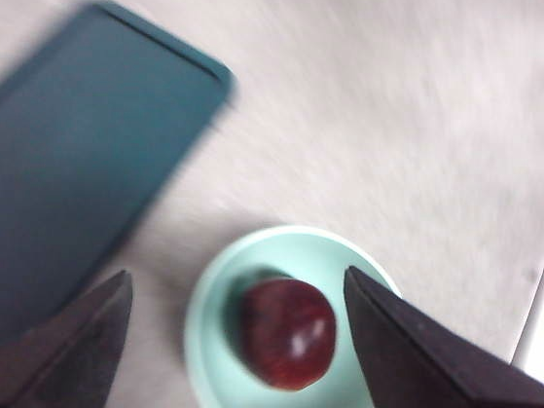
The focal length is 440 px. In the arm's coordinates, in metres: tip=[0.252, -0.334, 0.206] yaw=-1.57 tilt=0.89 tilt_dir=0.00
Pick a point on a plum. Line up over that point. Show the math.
Plum: at (290, 332)
Going straight down, the gripper lands at: (242, 358)
Gap right in the picture ≈ 0.025 m
Gap up in the picture ≈ 0.009 m
Picture right, in the arm's axes = (cos(yaw), sin(yaw)) = (cos(-1.57), sin(-1.57)) = (0.001, -1.000)
Picture up, in the arm's axes = (-sin(yaw), cos(yaw)) = (1.000, 0.001)
Move = gap right · picture right + gap up · picture up = 0.025 · (0.001, -1.000) + 0.009 · (1.000, 0.001) = (0.009, -0.025) m
New position = tip + move = (0.252, -0.334) + (0.009, -0.025) = (0.261, -0.359) m
Distance to move = √(0.009² + (-0.025)²) = 0.027 m
Lined up already (within 0.02 m)? 0.027 ≥ 0.02, so no
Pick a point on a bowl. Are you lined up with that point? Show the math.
Bowl: at (209, 330)
Going straight down, the gripper lands at: (242, 358)
Gap right in the picture ≈ -0.019 m
Gap up in the picture ≈ 0.019 m
Picture right, in the arm's axes = (cos(yaw), sin(yaw)) = (cos(-1.57), sin(-1.57)) = (0.001, -1.000)
Picture up, in the arm's axes = (-sin(yaw), cos(yaw)) = (1.000, 0.001)
Move = gap right · picture right + gap up · picture up = -0.019 · (0.001, -1.000) + 0.019 · (1.000, 0.001) = (0.019, 0.019) m
New position = tip + move = (0.252, -0.334) + (0.019, 0.019) = (0.271, -0.315) m
Distance to move = √(0.019² + 0.019²) = 0.027 m
Lined up (within 0.02 m)? 0.027 ≥ 0.02, so no
